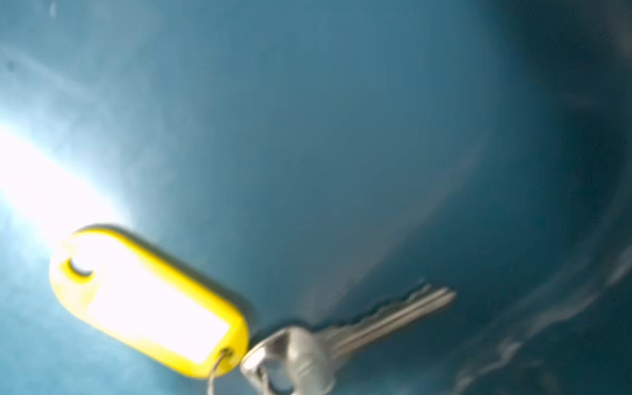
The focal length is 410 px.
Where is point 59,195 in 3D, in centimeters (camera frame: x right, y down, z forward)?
(-5.3, -0.1, 7.6)

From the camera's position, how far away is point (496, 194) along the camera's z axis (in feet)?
0.311

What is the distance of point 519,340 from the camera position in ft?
0.355

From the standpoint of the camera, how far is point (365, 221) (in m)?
0.092

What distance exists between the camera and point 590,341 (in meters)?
0.104

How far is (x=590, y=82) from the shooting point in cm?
9.1

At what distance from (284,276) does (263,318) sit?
0.039 feet

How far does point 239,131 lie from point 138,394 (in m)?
0.069

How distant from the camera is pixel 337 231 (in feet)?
0.299

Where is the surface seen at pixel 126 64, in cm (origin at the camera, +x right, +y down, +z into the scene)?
(-3.5, -2.2, 7.2)

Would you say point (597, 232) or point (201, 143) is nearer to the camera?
point (201, 143)

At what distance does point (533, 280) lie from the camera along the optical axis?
0.103m

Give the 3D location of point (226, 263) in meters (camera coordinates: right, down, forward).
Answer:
(-0.020, 0.014, 0.089)

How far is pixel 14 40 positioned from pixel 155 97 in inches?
1.03

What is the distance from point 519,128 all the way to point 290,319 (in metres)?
0.059

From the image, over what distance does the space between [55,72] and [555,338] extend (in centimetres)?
12.1

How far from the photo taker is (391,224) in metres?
0.093

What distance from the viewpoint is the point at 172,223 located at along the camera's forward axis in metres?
0.083

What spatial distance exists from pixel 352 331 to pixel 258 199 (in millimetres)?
39

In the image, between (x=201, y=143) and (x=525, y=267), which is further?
(x=525, y=267)

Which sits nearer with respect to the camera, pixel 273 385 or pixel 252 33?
pixel 252 33
